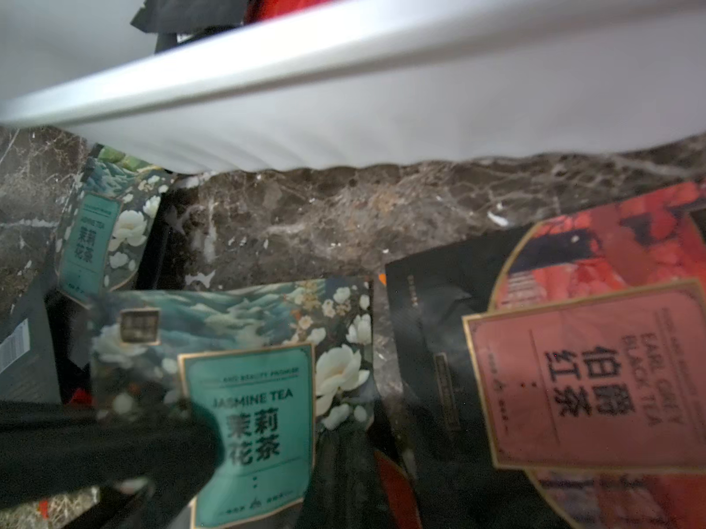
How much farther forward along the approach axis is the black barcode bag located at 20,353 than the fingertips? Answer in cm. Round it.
5
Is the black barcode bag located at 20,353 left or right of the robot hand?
left
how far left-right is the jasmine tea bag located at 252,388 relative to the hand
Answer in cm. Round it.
3 to the left
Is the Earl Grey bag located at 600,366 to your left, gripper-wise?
Nope
